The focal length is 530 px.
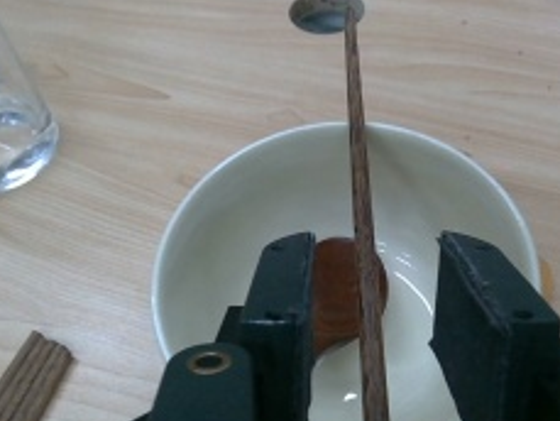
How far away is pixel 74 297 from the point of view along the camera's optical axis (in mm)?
252

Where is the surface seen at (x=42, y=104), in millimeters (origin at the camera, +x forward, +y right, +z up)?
(300, -126, 56)

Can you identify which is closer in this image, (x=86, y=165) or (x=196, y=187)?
(x=196, y=187)

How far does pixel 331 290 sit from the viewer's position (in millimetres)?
208

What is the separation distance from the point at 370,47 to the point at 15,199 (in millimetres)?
218

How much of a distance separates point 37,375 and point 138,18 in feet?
0.805

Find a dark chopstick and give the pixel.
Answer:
(360,170)

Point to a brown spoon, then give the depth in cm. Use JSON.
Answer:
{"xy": [341, 290], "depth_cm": 20.7}

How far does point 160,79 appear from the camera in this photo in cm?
33.4

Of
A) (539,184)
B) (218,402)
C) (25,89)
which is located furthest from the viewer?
(25,89)

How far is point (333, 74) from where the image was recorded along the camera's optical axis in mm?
319

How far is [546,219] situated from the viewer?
0.242m

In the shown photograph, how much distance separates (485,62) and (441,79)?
0.099ft

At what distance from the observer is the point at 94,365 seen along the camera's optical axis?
0.755 feet

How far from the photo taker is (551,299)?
218 millimetres

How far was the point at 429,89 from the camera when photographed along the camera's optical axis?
0.990ft

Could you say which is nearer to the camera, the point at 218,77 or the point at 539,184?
the point at 539,184

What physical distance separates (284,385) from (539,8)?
1.123ft

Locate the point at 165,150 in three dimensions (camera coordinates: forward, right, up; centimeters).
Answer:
(29.9, -6.2, 3.2)
